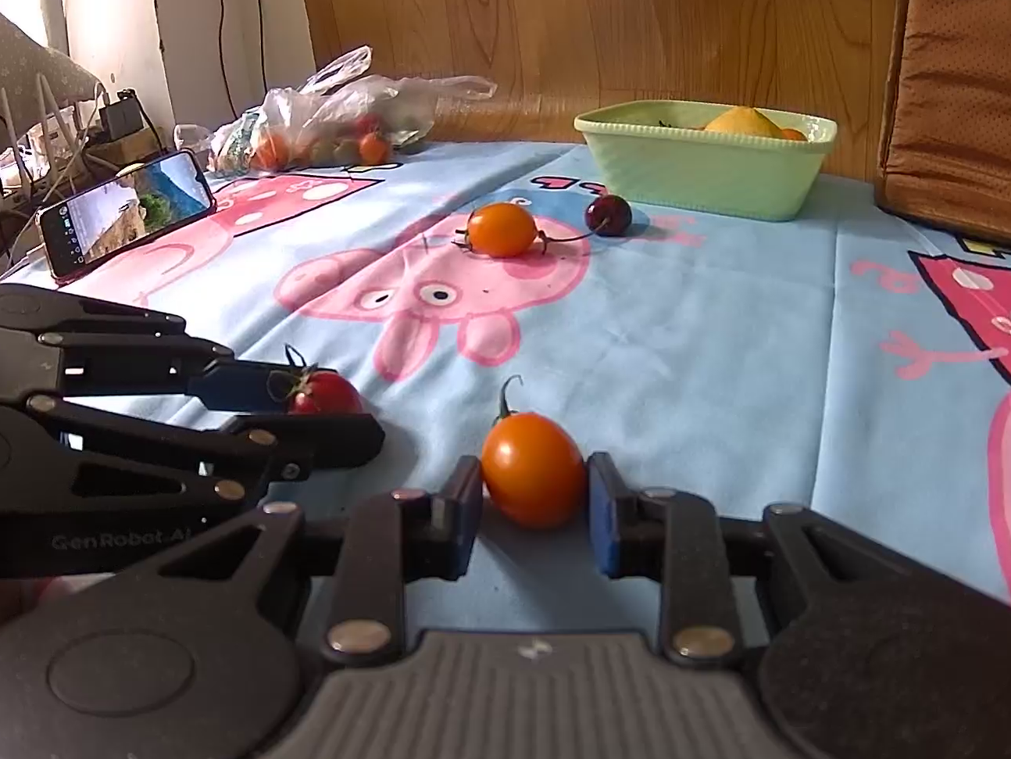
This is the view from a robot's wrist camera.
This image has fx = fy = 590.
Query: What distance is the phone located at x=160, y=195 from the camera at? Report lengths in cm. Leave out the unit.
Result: 42.4
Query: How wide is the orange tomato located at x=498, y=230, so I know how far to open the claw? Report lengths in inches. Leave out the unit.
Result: 1.5
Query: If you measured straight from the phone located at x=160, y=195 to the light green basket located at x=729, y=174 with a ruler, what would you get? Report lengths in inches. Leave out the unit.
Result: 17.7
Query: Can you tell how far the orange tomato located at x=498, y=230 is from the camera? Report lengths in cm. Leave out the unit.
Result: 29.6
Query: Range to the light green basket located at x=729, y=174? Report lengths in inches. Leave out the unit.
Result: 12.8
